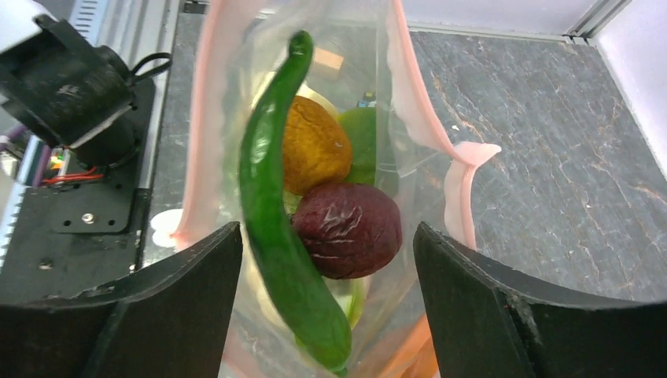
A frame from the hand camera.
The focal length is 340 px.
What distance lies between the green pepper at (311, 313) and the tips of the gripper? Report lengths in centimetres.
Close to 3.8 cm.

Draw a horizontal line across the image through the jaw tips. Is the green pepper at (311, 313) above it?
No.

